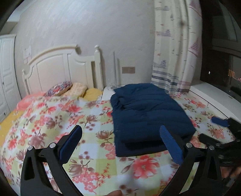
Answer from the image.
<question>Depth estimate for the headboard located at [63, 66], please. Measure in cm.</question>
<answer>101.3 cm.</answer>
<question>is the camera less than 16 cm away from the spot at pixel [46, 120]
Return a boolean.</question>
<answer>False</answer>
<question>hey which is further back, the spot at pixel [131, 102] or the spot at pixel [184, 148]</question>
<answer>The spot at pixel [131, 102].</answer>
<question>Judging from the image, how far is the spot at pixel [184, 148] from the headboard located at [63, 66]? Measure in cm.</question>
<answer>135.2 cm.</answer>
<question>Need depth of the spot at pixel [92, 152] from the camera. Measure in cm.</question>
<answer>23.8 cm.</answer>
